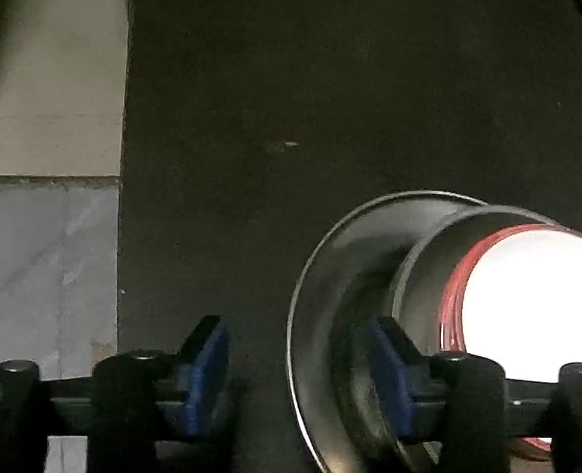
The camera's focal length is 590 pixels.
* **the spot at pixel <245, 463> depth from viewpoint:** 8.5 inches
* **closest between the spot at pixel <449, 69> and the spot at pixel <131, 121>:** the spot at pixel <131, 121>
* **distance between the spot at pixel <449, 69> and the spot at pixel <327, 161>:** 5.8 inches
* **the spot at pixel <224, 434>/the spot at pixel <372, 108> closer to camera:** the spot at pixel <224, 434>
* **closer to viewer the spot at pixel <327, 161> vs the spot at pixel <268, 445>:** the spot at pixel <268, 445>
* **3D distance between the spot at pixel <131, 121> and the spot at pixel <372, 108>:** 5.8 inches
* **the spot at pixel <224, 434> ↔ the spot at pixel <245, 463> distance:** 0.6 inches
